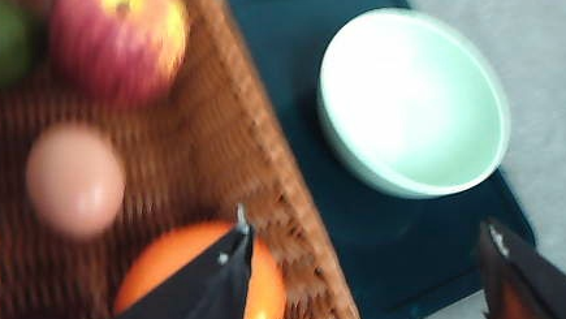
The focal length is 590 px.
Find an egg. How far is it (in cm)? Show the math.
Position in the image: (73, 167)
Edge pixels: (75, 124), (75, 238)
Size in the image = 238 - 124 = 114 px
Physical size ≈ 5.8 cm
Depth = focal length · physical size / size in the image = 590 · 5.8 / 114 = 30.0 cm
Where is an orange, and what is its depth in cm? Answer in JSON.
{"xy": [177, 248], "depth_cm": 27.9}
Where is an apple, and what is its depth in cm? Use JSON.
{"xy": [119, 17], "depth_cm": 30.8}
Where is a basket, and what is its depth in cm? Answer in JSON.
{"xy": [203, 151], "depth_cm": 35.8}
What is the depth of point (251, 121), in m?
0.335
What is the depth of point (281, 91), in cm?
42.4
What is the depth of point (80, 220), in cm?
28.7
